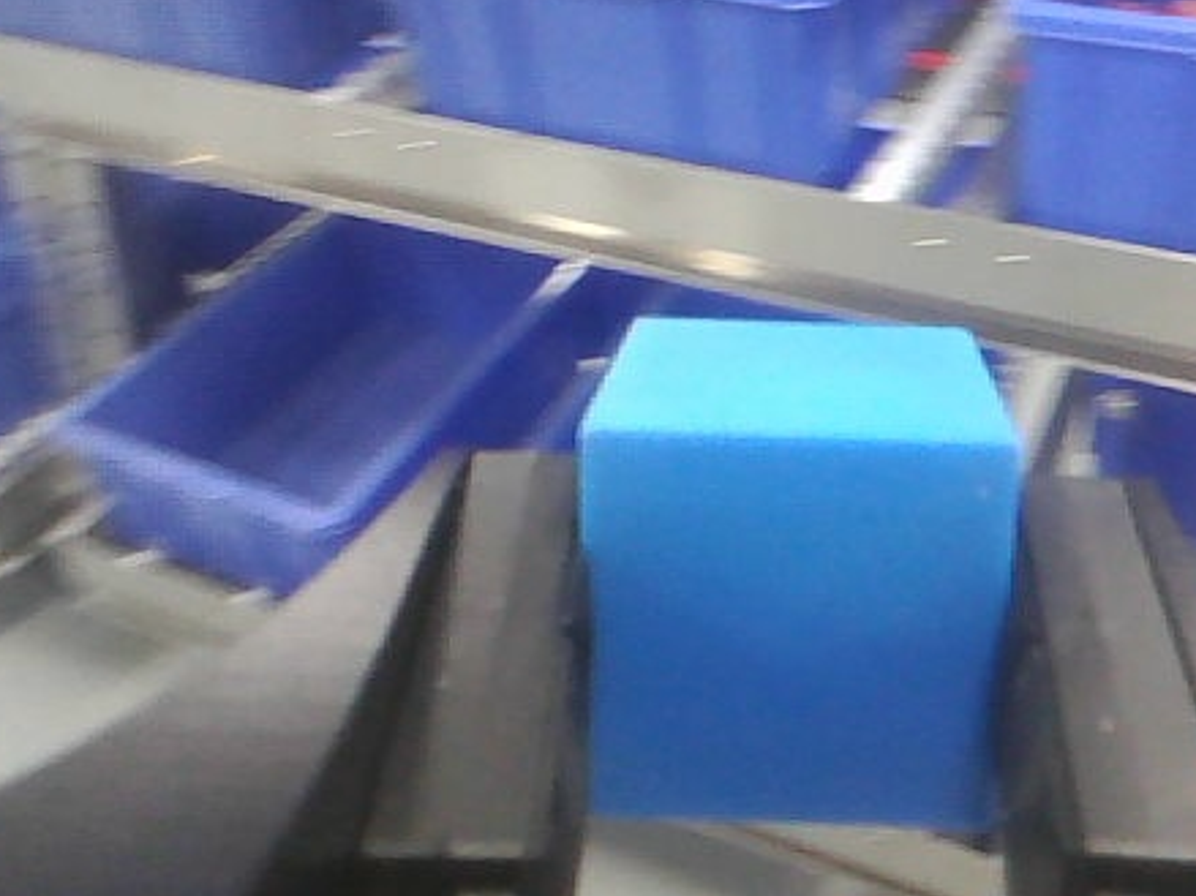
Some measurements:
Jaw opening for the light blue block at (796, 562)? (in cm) I'd put it at 3.3cm.
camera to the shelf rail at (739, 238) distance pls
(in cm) The shelf rail at (739, 238) sits about 97.0cm away.
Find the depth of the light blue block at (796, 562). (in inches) 4.1in from the camera.
